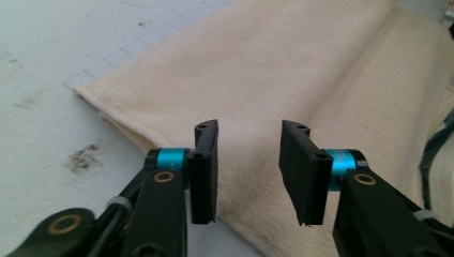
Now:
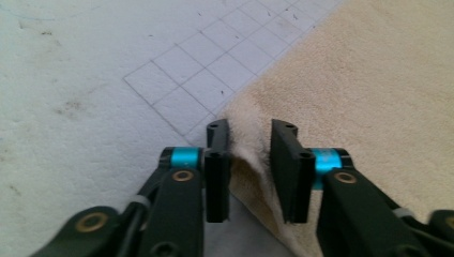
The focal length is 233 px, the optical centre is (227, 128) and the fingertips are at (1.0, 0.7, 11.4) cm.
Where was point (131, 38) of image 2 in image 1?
[72, 57]
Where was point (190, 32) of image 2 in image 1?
[114, 50]
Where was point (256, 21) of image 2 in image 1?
[165, 38]
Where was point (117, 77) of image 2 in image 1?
[59, 82]
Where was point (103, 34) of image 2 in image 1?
[52, 57]
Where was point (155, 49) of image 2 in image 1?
[88, 63]
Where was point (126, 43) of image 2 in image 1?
[68, 61]
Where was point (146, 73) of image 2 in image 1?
[80, 78]
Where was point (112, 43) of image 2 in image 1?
[58, 62]
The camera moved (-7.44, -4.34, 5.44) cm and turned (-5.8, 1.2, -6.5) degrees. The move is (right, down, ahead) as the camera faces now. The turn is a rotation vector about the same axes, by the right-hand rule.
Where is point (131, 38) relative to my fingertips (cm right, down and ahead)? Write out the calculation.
In image 1: (72, 57)
Lens distortion: small
Without the rotation = (72, 57) rotated by (5.8, -1.2, 6.5) degrees = (69, 10)
Shift in x = 69 - 131 = -62 px
Pixels from centre = 69 - 227 = -158 px
Depth = (focal length * move right - pixels from centre * move ahead) / shift = (233 * (-7.44) - (-158) * 5.44) / (-62) = (-1733.52 - (-859.52)) / (-62) = -874 / (-62) = 14.1 cm
Right of the camera = (x - centre x) * depth / focal length = (131 - 227) * 14.1 / 233 = -5.8 cm
Down from the camera = (y - centre y) * depth / focal length = (38 - 128) * 14.1 / 233 = -5.4 cm
Offset = (right, down, depth) - fingertips = (-5.8, -5.4, 14.1) - (1.0, 0.7, 11.4) = (-6.8, -6.1, 2.7) cm
Between the fingers? no
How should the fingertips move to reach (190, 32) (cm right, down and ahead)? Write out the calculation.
In image 1: (114, 50)
Lens distortion: small
Without the rotation = (114, 50) rotated by (5.8, -1.2, 6.5) degrees = (114, 8)
Shift in x = 114 - 190 = -76 px
Pixels from centre = 114 - 227 = -113 px
Depth = (focal length * move right - pixels from centre * move ahead) / shift = (233 * (-7.44) - (-113) * 5.44) / (-76) = (-1733.52 - (-614.72)) / (-76) = -1118.8 / (-76) = 14.7 cm
Right of the camera = (x - centre x) * depth / focal length = (190 - 227) * 14.7 / 233 = -2.3 cm
Down from the camera = (y - centre y) * depth / focal length = (32 - 128) * 14.7 / 233 = -6.1 cm
Offset = (right, down, depth) - fingertips = (-2.3, -6.1, 14.7) - (1.0, 0.7, 11.4) = (-3.3, -6.8, 3.3) cm
Between the fingers? no
